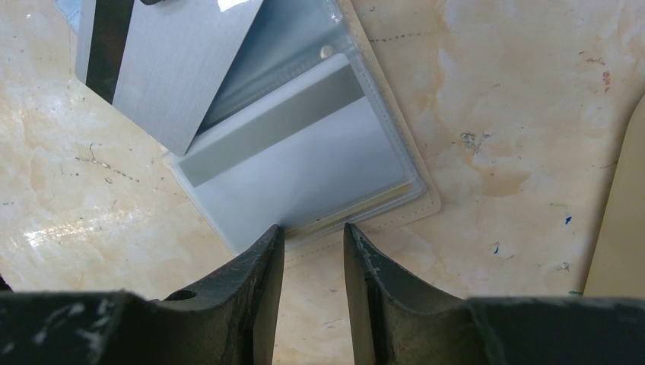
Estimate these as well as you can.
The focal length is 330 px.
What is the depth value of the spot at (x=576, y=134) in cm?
13.8 cm
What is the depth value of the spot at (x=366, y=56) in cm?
13.2 cm
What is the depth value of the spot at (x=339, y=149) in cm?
13.4 cm
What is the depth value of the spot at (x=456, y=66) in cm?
13.2 cm
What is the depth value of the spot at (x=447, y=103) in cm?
13.8 cm
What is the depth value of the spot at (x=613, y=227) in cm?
13.9 cm
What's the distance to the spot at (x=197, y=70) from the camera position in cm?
12.2 cm
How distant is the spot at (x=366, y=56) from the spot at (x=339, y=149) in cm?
3.9 cm
